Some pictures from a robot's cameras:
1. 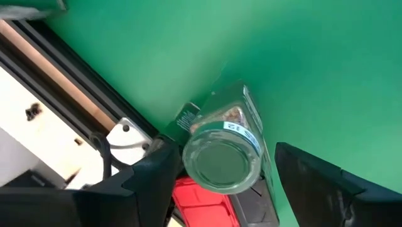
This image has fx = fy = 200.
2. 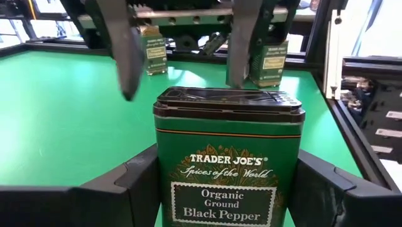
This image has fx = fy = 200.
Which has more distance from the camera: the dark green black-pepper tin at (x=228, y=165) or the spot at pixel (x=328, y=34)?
the spot at pixel (x=328, y=34)
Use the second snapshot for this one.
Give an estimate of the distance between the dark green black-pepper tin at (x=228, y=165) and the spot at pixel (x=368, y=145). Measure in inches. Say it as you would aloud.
nine inches
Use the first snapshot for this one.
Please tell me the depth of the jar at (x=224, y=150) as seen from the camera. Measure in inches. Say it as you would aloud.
five inches
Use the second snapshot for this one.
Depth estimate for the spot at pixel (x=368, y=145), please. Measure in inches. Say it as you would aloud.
eight inches
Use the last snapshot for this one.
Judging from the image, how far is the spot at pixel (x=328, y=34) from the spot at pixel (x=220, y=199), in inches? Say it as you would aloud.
fifteen inches
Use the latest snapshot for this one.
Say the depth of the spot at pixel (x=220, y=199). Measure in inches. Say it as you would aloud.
three inches
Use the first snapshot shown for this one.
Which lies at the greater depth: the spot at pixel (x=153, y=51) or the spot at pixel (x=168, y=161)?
the spot at pixel (x=153, y=51)
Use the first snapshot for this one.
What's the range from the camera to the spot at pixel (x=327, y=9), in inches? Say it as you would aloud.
seven inches
